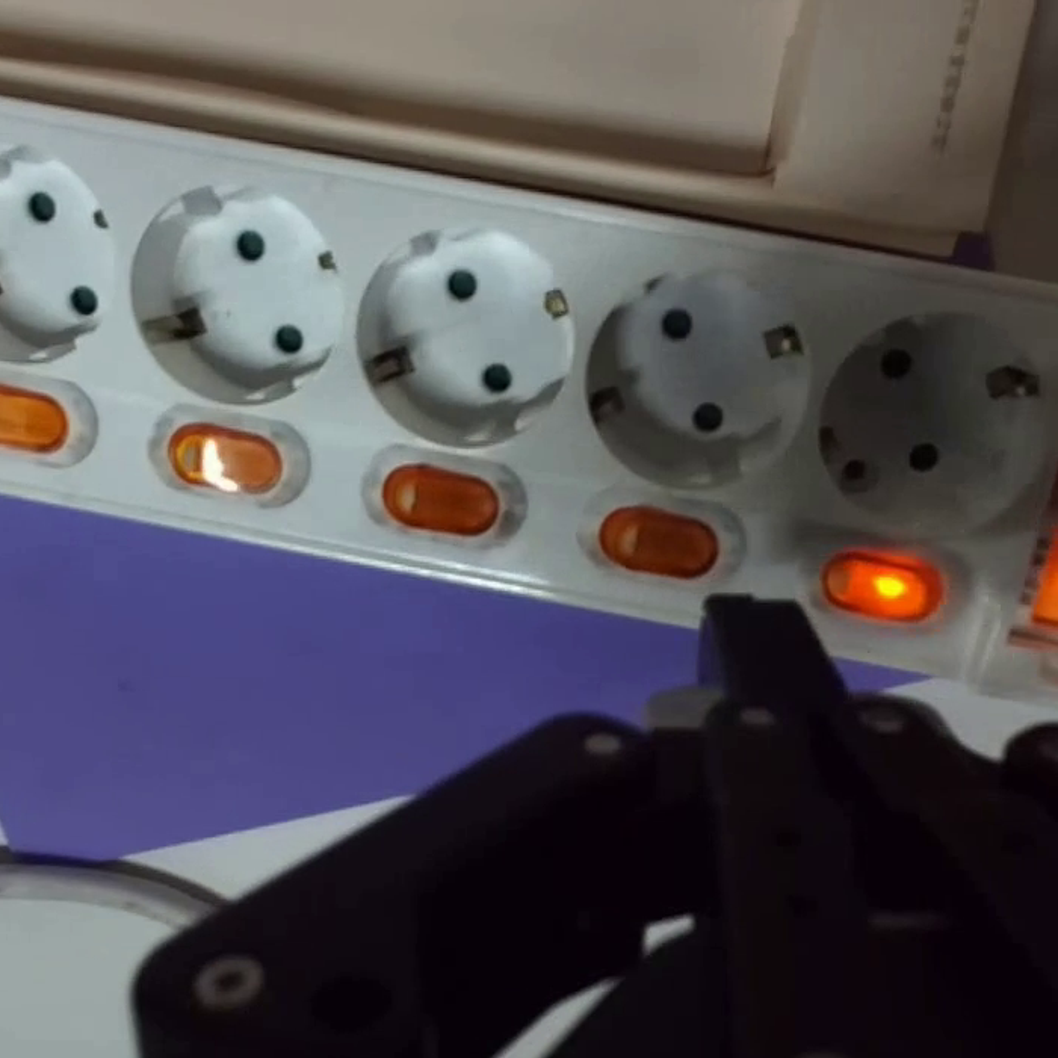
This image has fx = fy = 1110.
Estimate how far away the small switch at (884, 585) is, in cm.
21.5
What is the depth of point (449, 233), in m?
0.202
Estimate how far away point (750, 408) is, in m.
0.220
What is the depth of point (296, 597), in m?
0.263
